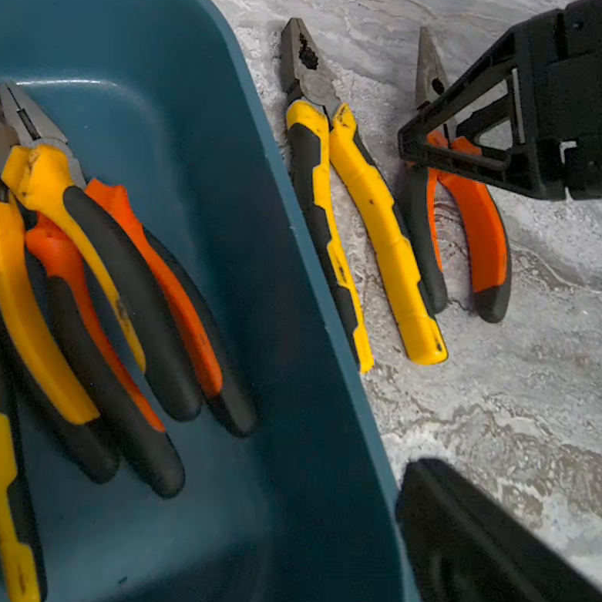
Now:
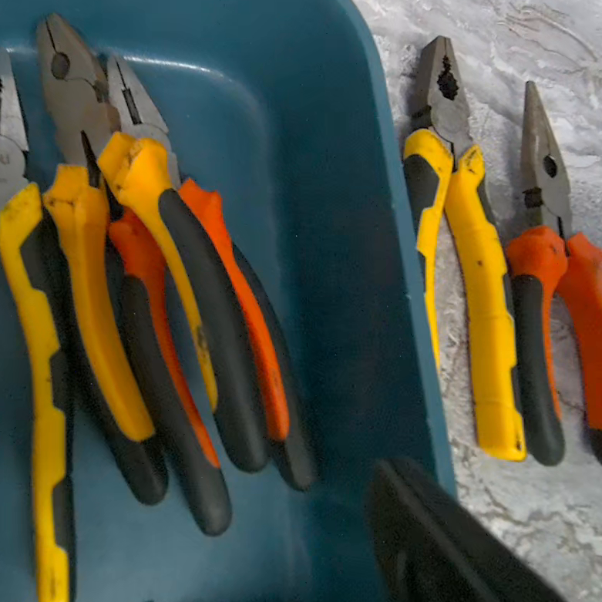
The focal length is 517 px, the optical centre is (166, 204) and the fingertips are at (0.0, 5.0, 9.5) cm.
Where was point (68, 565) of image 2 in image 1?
[34, 558]
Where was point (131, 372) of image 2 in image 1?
[66, 363]
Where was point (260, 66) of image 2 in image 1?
[143, 70]
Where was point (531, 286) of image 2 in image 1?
[417, 210]
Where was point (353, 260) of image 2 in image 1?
[252, 221]
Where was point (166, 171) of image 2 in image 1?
[68, 172]
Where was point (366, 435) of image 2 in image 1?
[288, 364]
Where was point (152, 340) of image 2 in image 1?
[82, 329]
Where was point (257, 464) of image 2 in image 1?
[191, 409]
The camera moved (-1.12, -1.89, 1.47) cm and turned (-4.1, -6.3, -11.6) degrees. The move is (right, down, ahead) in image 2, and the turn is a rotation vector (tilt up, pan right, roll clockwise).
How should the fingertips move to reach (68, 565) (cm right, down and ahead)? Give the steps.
Same point in image 1: (34, 558)
Lens distortion: small
Without the rotation = (34, 558) rotated by (4.1, 6.3, 11.6) degrees = (37, 472)
Parallax in y = 472 - 565 = -93 px
Pixels from centre = 472 - 204 = 268 px
Depth = (focal length × move down - pixels from centre × move ahead) / parallax = (517 × (-1.89) - 268 × 1.47) / (-93) = (-977.13 - 393.96) / (-93) = -1371.09 / (-93) = 14.7 cm
Right of the camera ≈ -2.8 cm
Down from the camera ≈ 9.6 cm
Offset = (right, down, depth) - fingertips = (-2.8, 9.6, 14.7) - (0.0, 5.0, 9.5) = (-2.8, 4.6, 5.2) cm
Is that point where the fingertips would close? no
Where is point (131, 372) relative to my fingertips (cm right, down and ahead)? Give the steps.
Same point in image 1: (66, 363)
Lens distortion: small
Without the rotation = (66, 363) rotated by (4.1, 6.3, 11.6) degrees = (100, 304)
Parallax in y = 304 - 372 = -68 px
Pixels from centre = 304 - 204 = 100 px
Depth = (focal length × move down - pixels from centre × move ahead) / parallax = (517 × (-1.89) - 100 × 1.47) / (-68) = (-977.13 - 147) / (-68) = -1124.13 / (-68) = 16.5 cm
Right of the camera ≈ -1.1 cm
Down from the camera ≈ 5.0 cm
Offset = (right, down, depth) - fingertips = (-1.1, 5.0, 16.5) - (0.0, 5.0, 9.5) = (-1.1, 0.0, 7.0) cm
Is that point where the fingertips would close? no
